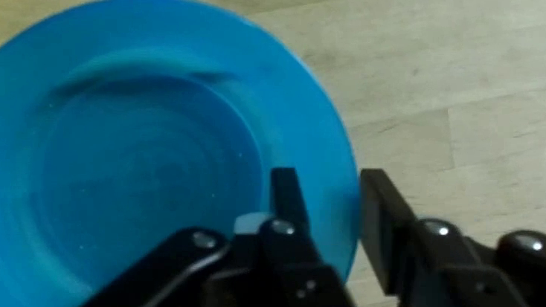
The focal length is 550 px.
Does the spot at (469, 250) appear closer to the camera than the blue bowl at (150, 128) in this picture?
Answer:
Yes
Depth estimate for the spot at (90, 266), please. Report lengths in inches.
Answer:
7.5 in
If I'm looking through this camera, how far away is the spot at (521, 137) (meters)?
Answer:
0.217 m
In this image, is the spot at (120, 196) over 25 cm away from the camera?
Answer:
No
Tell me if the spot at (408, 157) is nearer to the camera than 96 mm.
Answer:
No
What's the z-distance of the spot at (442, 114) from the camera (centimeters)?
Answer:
21.0 cm
